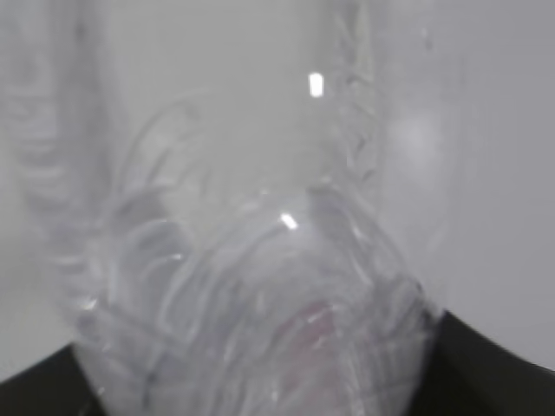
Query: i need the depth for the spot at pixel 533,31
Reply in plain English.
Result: Relative to the camera, the spot at pixel 533,31 sits at a depth of 313 mm.
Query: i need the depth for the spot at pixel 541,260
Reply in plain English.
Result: Relative to the camera, the spot at pixel 541,260 sits at a depth of 310 mm.
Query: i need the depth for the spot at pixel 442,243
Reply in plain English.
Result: Relative to the camera, the spot at pixel 442,243 sits at a depth of 332 mm.
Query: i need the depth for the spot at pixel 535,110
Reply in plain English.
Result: Relative to the camera, the spot at pixel 535,110 sits at a depth of 313 mm.
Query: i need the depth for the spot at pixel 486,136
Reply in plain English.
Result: Relative to the camera, the spot at pixel 486,136 sits at a depth of 328 mm.
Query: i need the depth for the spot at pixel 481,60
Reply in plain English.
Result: Relative to the camera, the spot at pixel 481,60 sits at a depth of 328 mm.
